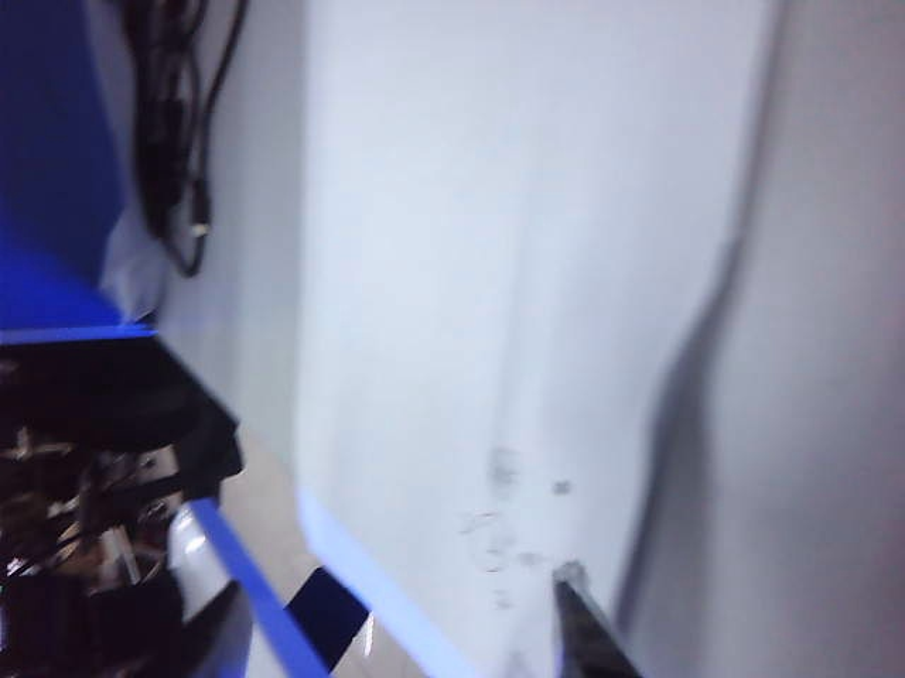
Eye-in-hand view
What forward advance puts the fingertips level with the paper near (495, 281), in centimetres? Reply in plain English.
In the gripper's forward direction, the gap from the tips to the paper near (495, 281) measures 10.0 cm.
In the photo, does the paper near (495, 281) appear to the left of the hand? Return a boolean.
false
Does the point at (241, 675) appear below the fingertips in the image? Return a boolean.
True.
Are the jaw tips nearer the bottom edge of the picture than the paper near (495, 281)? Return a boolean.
True.
